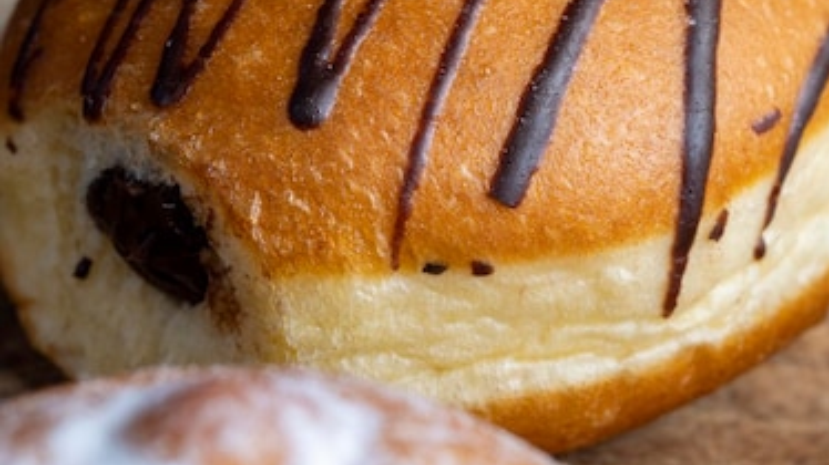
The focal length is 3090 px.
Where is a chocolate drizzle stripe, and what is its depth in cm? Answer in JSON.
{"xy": [703, 29], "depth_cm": 29.1}
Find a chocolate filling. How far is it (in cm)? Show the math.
Pixel: (151, 231)
Edge pixels: (100, 173), (205, 295)
Apparent size = sqrt((205 - 100)^2 + (295 - 173)^2) = 161 px
Real size: about 1.5 cm
Distance from the camera = focal length * real size / apparent size = 3090 * 1.5 / 161 = 28.8 cm
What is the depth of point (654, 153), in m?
0.29
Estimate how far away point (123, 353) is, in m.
0.30
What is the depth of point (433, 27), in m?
0.29
